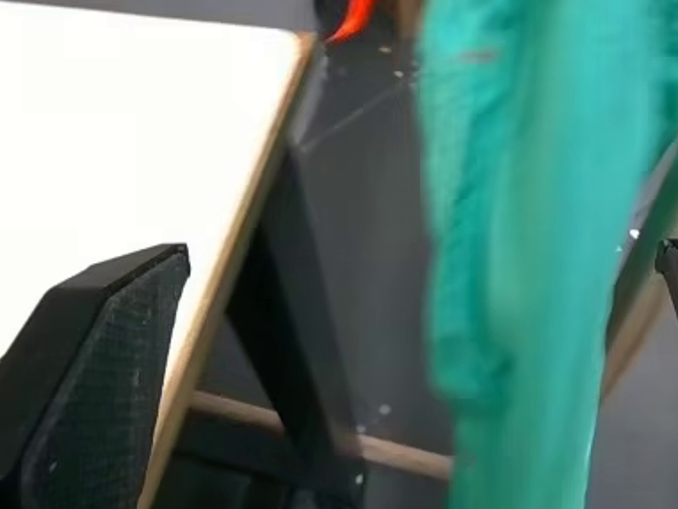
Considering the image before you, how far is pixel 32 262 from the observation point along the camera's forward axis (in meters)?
0.257

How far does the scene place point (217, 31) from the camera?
0.320 m

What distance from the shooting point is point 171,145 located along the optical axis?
0.281 m

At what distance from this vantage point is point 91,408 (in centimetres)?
7.3

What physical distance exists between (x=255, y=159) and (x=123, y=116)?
0.199 ft

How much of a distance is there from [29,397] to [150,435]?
0.097 ft

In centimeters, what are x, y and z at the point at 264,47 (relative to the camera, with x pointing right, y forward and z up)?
(-3.3, 31.1, 9.3)

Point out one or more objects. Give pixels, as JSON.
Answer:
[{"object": "teal shorts", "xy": [541, 129]}]

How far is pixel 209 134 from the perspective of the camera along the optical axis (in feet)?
0.931

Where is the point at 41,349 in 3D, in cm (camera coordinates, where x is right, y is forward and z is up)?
(-3.0, 7.4, -1.0)

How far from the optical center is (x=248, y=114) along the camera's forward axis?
0.290 m

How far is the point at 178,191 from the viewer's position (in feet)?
0.879

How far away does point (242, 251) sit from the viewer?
0.281 m
